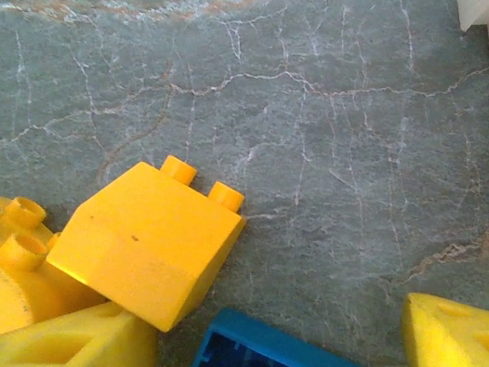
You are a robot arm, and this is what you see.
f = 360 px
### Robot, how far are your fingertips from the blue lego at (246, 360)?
1.4 centimeters

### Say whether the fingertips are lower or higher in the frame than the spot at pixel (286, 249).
lower

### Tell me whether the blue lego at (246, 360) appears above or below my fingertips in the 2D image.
below

